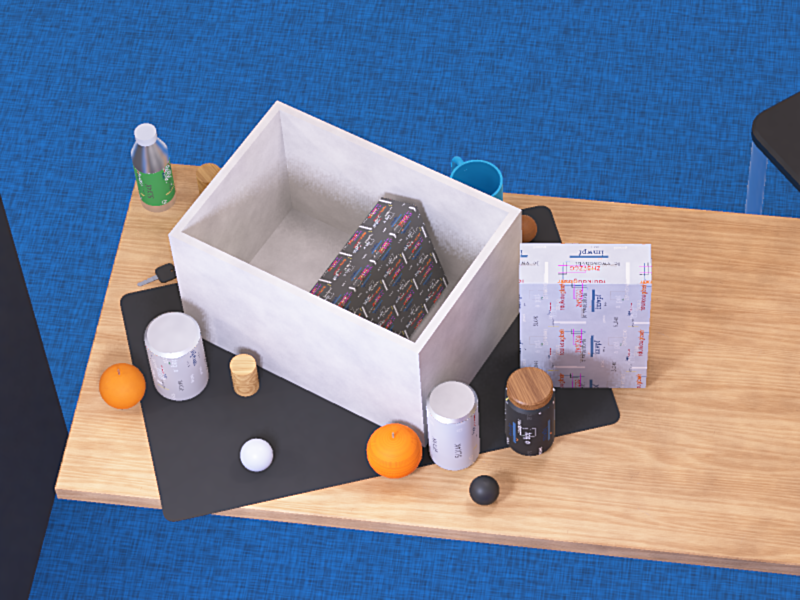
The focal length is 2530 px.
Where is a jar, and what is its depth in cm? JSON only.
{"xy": [530, 411], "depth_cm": 324.3}
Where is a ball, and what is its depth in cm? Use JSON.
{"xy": [484, 490], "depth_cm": 326.4}
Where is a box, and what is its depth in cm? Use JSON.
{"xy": [386, 270], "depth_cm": 334.9}
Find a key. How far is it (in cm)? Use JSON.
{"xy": [161, 274], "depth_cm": 353.1}
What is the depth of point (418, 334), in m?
3.451
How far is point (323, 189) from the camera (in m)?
3.503
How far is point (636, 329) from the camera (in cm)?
327.5
